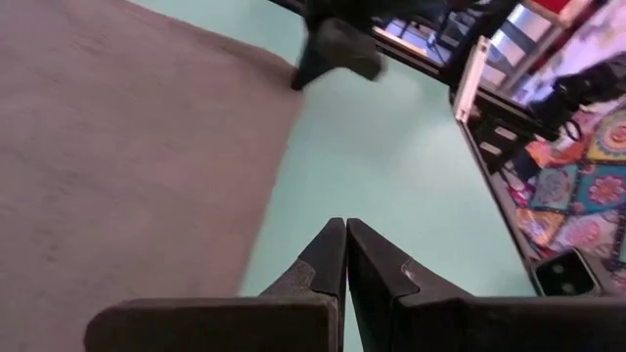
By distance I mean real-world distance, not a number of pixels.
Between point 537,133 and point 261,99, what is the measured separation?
602mm

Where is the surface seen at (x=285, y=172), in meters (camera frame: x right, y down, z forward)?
(-0.026, -0.006, 0.268)

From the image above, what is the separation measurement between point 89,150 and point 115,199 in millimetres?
43

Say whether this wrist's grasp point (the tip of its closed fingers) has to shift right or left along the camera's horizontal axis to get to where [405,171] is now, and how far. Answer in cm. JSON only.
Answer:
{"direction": "right", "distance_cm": 8.8}

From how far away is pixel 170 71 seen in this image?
285 millimetres

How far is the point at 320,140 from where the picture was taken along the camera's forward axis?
32.0cm

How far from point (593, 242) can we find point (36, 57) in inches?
102.14

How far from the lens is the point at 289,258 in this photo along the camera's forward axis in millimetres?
214

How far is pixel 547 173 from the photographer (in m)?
2.36

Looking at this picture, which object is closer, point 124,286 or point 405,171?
point 124,286

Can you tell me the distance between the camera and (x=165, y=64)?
290mm

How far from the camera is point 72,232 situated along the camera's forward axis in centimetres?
16.7

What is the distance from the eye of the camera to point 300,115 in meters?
0.33

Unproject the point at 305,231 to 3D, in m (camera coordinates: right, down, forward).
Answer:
(-0.007, 0.038, 0.235)

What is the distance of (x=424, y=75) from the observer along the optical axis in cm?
58.8

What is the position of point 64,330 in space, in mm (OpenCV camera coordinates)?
(-112, 67, 139)

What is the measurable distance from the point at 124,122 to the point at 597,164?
268.2 cm

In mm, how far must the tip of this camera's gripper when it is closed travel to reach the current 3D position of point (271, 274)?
107

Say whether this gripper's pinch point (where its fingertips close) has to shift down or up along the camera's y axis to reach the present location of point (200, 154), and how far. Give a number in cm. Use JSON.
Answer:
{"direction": "up", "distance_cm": 3.8}

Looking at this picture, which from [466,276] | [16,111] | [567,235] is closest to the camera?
[16,111]

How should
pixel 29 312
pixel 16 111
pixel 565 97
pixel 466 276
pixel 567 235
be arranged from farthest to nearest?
pixel 567 235 → pixel 565 97 → pixel 466 276 → pixel 16 111 → pixel 29 312

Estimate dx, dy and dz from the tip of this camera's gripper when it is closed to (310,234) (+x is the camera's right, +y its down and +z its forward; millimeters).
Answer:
(-14, 21, 126)

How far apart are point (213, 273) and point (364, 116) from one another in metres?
0.27

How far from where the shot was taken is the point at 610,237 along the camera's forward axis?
1.85 meters

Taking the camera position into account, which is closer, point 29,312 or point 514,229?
point 29,312

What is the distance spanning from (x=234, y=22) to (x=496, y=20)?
42.6 cm

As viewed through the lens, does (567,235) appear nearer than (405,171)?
No
